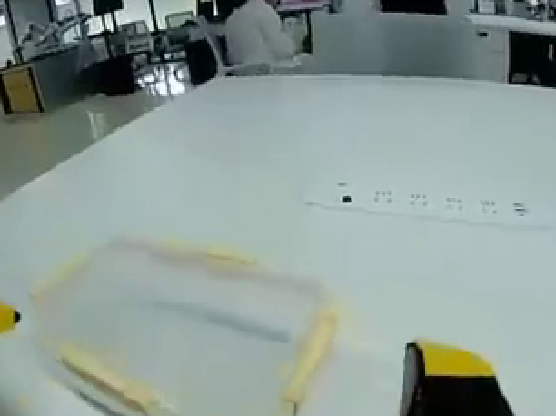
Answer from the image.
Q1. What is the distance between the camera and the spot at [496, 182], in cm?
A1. Close to 43.2 centimetres.

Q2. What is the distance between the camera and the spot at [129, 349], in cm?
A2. Roughly 26.6 centimetres from the viewpoint.

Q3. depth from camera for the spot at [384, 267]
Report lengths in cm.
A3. 33.3 centimetres from the camera.

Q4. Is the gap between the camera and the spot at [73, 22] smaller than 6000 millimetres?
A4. yes

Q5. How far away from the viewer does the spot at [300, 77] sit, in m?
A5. The depth is 0.998 metres.

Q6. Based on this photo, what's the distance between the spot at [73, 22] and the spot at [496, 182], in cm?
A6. Approximately 546.3 centimetres.

